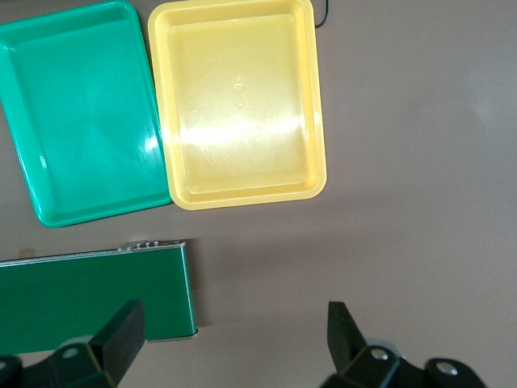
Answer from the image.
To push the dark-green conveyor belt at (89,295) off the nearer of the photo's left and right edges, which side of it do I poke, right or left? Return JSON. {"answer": "right"}
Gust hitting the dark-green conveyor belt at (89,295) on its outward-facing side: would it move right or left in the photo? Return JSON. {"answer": "right"}
